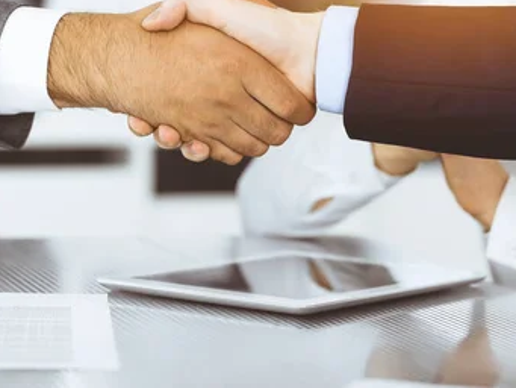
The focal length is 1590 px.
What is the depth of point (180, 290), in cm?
112.4
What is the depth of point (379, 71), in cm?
119.7
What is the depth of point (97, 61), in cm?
133.7
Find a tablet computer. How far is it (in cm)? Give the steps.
Location: (295, 282)
Edge pixels: (99, 282), (483, 276)
Apparent size = √((483 − 99)² + (282 − 276)²) = 384 px
True size ≈ 28.4 cm
Distance = focal length × true size ÷ apparent size = 1590 × 28.4 ÷ 384 = 117.6 cm
